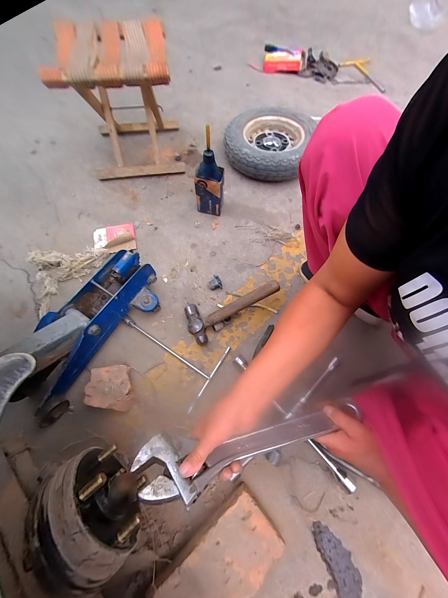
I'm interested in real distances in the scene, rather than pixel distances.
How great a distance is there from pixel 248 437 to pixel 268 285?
0.329 metres

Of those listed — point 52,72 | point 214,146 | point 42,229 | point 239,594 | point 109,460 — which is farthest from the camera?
point 214,146

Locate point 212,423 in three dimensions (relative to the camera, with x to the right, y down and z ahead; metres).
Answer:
(-0.016, 0.177, 0.311)

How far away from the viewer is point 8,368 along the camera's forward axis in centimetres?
23.8

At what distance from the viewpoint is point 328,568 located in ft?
1.369

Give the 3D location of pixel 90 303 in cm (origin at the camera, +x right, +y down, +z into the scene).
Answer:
(-32.2, 1.2, 52.9)

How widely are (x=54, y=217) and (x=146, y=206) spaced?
0.289 meters

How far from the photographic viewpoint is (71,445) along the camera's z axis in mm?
474

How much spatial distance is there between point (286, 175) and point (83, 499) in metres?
0.867

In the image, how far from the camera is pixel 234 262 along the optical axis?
654 millimetres

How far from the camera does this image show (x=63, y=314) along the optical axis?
468mm

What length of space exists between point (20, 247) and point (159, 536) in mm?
820

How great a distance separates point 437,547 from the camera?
0.205 m

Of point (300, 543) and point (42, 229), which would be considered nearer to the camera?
point (300, 543)

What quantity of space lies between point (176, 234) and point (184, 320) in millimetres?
279

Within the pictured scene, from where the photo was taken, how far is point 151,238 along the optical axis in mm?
688

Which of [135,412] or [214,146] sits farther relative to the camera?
[214,146]

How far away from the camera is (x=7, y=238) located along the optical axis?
66.3 centimetres

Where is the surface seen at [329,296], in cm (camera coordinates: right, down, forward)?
(15.8, -0.4, 32.9)

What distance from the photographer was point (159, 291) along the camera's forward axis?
0.621 m

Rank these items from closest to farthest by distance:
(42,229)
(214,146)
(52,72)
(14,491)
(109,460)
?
(14,491)
(109,460)
(52,72)
(42,229)
(214,146)

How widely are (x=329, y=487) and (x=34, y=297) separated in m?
0.850

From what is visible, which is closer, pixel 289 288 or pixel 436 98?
pixel 436 98
